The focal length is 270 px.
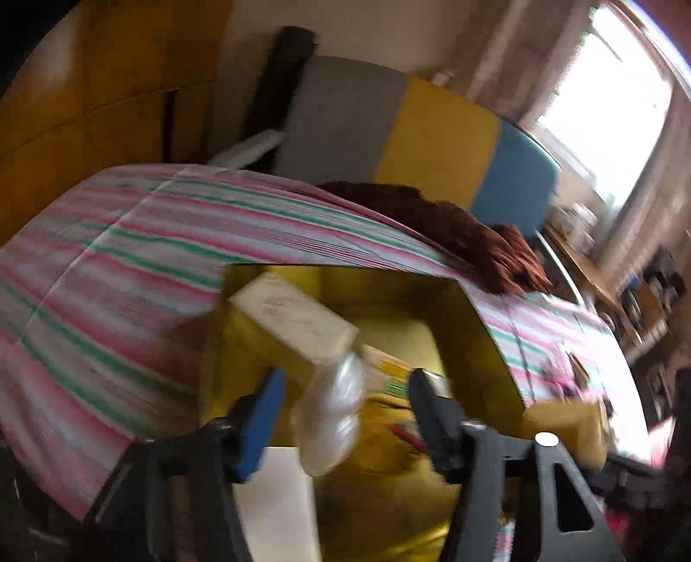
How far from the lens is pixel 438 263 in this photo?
425 millimetres

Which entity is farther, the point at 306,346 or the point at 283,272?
the point at 283,272

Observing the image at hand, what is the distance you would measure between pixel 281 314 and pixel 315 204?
0.981ft

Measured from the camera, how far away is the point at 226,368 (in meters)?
0.22

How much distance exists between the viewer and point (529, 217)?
2.870 ft

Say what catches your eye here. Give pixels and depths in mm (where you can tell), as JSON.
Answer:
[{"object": "grey-yellow-blue chair", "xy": [432, 147], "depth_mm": 783}, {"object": "striped cloth", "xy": [108, 260]}, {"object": "brown cloth", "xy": [454, 225], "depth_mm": 452}, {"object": "white carton", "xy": [298, 320], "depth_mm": 213}, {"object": "yellow-lined box", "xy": [484, 346], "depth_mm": 264}, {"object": "white block", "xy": [277, 506], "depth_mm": 135}]

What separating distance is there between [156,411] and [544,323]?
2.061 feet

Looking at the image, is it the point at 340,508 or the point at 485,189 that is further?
the point at 485,189

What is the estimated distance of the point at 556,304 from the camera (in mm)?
492

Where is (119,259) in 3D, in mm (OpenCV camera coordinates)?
(-296, -57, 254)

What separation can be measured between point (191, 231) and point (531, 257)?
34.16 inches

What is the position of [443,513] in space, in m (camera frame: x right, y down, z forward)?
(0.089, 0.189, 0.170)

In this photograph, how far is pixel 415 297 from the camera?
326 mm

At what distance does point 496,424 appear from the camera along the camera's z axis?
0.769 ft

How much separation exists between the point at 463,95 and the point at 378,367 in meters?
1.17

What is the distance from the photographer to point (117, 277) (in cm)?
23.7

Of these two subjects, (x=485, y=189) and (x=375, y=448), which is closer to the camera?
(x=375, y=448)

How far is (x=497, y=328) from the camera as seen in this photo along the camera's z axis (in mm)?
360
